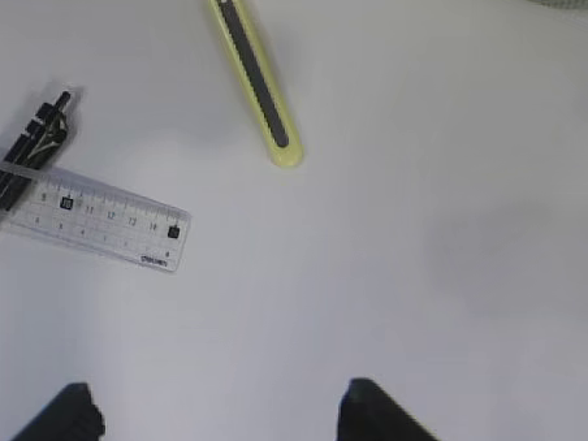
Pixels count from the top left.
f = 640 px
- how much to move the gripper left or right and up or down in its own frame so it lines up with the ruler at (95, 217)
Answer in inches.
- In the end effector's frame, pointing the fingers straight at the ruler at (95, 217) calls for a shift of 2.0 inches to the left and 1.0 inches down.
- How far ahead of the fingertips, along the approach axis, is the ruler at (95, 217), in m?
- The remaining forward travel before the fingers are even with the ruler at (95, 217) is 0.174 meters.
